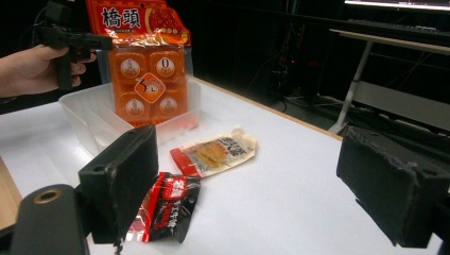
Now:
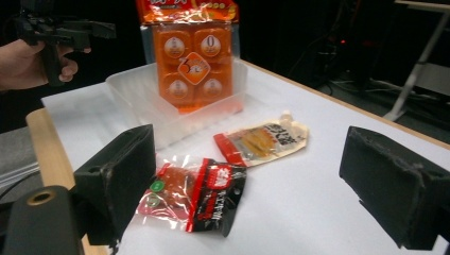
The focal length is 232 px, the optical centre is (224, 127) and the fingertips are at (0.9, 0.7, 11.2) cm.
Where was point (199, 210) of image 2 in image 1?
[155, 220]
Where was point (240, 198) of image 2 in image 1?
[194, 206]
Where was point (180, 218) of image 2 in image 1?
[137, 230]
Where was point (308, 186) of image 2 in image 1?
[256, 191]
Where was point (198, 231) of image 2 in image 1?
[155, 239]
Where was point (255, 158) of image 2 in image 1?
[208, 169]
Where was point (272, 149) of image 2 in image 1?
[224, 160]
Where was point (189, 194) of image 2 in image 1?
[145, 207]
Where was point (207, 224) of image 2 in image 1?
[163, 232]
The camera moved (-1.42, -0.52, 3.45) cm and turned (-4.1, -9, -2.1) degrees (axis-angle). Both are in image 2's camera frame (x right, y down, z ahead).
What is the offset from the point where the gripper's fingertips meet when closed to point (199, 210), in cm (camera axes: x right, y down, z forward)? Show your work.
Match in image 1: (155, 220)
Lens distortion: small
With the camera's turn undone = (155, 220) rotated by (4.1, 9, 2.1) degrees = (192, 197)
Shift in y = 197 − 210 = -13 px
Pixels from centre = 197 − 127 = 70 px
Depth = (focal length × move down − pixels from centre × move ahead) ÷ shift = (232 × (-0.52) − 70 × 3.45) ÷ (-13) = (-120.64 − 241.5) ÷ (-13) = -362.14 ÷ (-13) = 27.9 cm
Right of the camera ≈ -3.1 cm
Down from the camera ≈ 10.1 cm
Offset = (right, down, depth) − fingertips = (-3.1, 10.1, 27.9) − (0.9, 0.7, 11.2) = (-4.0, 9.4, 16.7) cm
Would the fingertips close on that exact spot? no
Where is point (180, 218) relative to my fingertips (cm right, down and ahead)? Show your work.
Match in image 1: (137, 230)
Lens distortion: small, but the point shifts too little to triangulate reliably
Depth ≈ 27.8 cm
Right of the camera = (x − centre x) × depth ÷ focal length = (180 − 224) × 27.8 ÷ 232 = -5.3 cm
Down from the camera = (y − centre y) × depth ÷ focal length = (218 − 127) × 27.8 ÷ 232 = 10.9 cm
Offset = (right, down, depth) − fingertips = (-5.3, 10.9, 27.8) − (0.9, 0.7, 11.2) = (-6.2, 10.2, 16.6) cm
Would the fingertips close on that exact spot? no
